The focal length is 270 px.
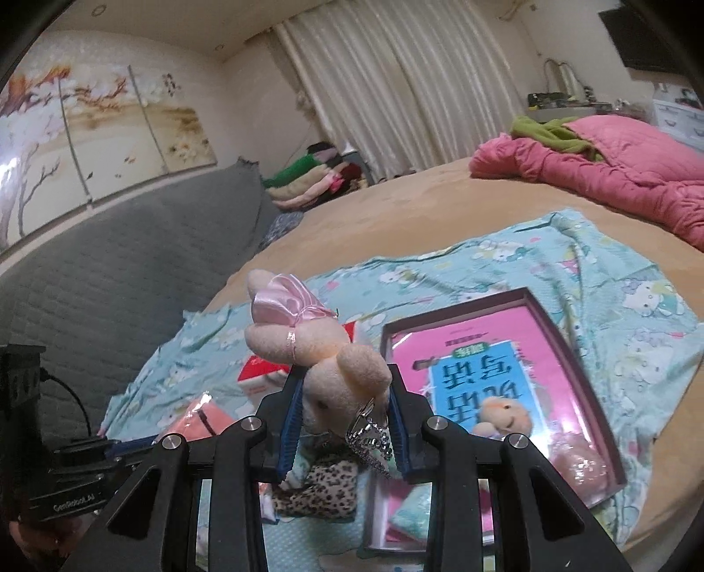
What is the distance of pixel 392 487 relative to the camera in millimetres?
216

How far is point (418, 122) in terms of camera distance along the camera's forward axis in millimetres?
2275

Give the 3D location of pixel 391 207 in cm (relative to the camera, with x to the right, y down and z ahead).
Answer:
(18.5, -38.9, 107.2)

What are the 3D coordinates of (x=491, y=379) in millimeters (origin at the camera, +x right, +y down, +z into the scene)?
(165, 90, 271)

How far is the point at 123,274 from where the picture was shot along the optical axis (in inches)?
27.25

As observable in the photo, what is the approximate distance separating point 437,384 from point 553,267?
0.960 feet

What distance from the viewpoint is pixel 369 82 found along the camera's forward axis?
2082 mm

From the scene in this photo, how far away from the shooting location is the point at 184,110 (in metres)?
1.362

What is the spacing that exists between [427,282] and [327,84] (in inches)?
107.63

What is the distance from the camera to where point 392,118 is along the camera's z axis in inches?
89.85

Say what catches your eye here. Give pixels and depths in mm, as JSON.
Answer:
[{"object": "plush bunny", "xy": [326, 356], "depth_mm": 104}, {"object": "tray", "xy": [551, 367], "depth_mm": 241}]

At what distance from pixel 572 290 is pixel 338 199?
1.626m

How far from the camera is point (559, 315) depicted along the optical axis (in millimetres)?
293

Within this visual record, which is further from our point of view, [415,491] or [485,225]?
[485,225]

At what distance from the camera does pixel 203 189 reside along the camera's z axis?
49.47 inches

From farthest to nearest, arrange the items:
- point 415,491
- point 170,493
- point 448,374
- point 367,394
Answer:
point 448,374
point 415,491
point 367,394
point 170,493

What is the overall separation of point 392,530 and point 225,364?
0.489m
